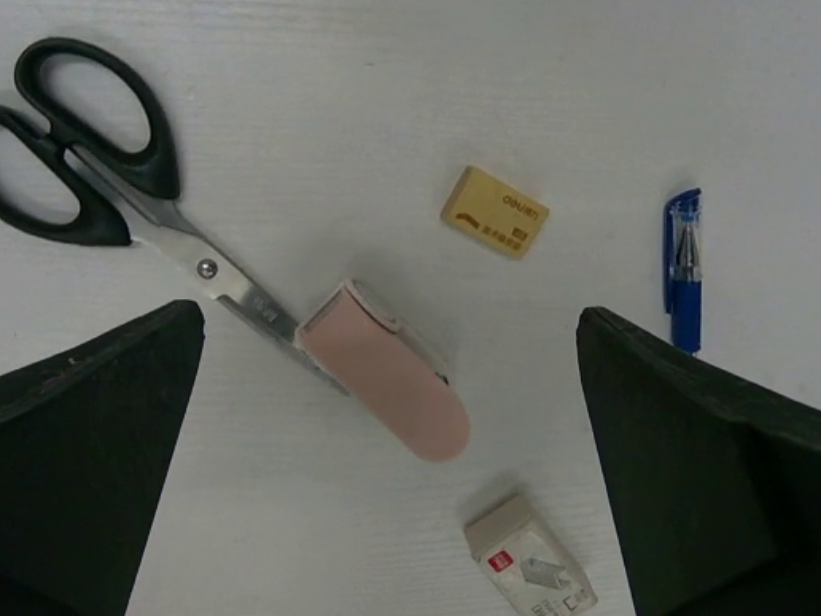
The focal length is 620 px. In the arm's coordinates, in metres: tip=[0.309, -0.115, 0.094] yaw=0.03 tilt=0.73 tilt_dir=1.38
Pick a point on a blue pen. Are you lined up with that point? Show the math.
Blue pen: at (681, 212)
Spot straight below the gripper: (352, 254)
Offset right in the picture ≈ 0.124 m
Offset up in the picture ≈ 0.014 m
Picture right, in the arm's axes = (cos(yaw), sin(yaw)) = (cos(0.03), sin(0.03)) = (1.000, 0.030)
Picture up, in the arm's axes = (-sin(yaw), cos(yaw)) = (-0.030, 1.000)
Move = offset right · picture right + offset up · picture up = 0.124 · (1.000, 0.030) + 0.014 · (-0.030, 1.000) = (0.124, 0.018) m
New position = tip + move = (0.309, -0.115) + (0.124, 0.018) = (0.433, -0.097) m
Distance to move = √(0.124² + 0.018²) = 0.125 m
Lined up (within 0.02 m)? 0.125 ≥ 0.02, so no
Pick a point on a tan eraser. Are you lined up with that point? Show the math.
Tan eraser: at (484, 207)
Spot straight below the gripper: (352, 254)
Offset right in the picture ≈ 0.045 m
Offset up in the picture ≈ 0.018 m
Picture right, in the arm's axes = (cos(yaw), sin(yaw)) = (cos(0.03), sin(0.03)) = (1.000, 0.030)
Picture up, in the arm's axes = (-sin(yaw), cos(yaw)) = (-0.030, 1.000)
Move = offset right · picture right + offset up · picture up = 0.045 · (1.000, 0.030) + 0.018 · (-0.030, 1.000) = (0.044, 0.019) m
New position = tip + move = (0.309, -0.115) + (0.044, 0.019) = (0.353, -0.096) m
Distance to move = √(0.044² + 0.019²) = 0.048 m
Lined up (within 0.02 m)? 0.048 ≥ 0.02, so no
